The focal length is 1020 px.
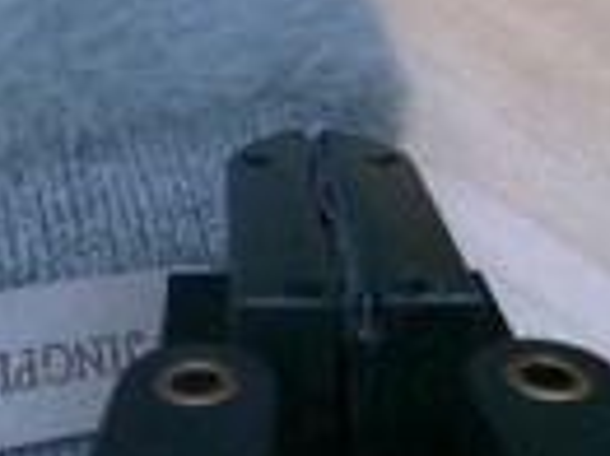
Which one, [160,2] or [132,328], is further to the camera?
[160,2]

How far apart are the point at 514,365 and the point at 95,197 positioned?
6.5 centimetres

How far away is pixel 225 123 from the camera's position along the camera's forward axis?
13.4 centimetres

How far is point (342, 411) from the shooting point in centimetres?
8.0

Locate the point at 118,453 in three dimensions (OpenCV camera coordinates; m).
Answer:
(-0.012, 0.014, 0.063)

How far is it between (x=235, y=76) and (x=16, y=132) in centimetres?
3.1

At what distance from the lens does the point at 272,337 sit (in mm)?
78

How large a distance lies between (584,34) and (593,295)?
0.044 meters

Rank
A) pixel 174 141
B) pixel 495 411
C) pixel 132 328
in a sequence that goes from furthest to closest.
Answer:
pixel 174 141 → pixel 132 328 → pixel 495 411

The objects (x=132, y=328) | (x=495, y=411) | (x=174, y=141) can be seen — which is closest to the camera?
(x=495, y=411)

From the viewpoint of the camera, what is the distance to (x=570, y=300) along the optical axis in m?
0.147

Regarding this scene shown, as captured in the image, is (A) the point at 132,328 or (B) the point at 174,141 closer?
(A) the point at 132,328

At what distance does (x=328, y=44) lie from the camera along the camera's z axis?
144 mm

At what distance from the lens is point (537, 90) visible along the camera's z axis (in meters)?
0.159

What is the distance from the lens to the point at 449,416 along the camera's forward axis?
0.253 ft

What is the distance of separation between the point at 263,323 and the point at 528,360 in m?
0.019

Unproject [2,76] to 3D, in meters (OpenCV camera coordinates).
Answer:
(-0.039, -0.020, 0.127)

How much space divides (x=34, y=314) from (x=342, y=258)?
39 mm

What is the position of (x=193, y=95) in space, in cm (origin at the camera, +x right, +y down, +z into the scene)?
(-1.5, -1.8, 13.5)

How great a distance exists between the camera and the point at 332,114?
0.141 meters

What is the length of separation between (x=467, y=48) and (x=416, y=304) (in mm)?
91

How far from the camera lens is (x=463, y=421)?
2.81 inches

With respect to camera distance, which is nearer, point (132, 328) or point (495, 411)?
point (495, 411)
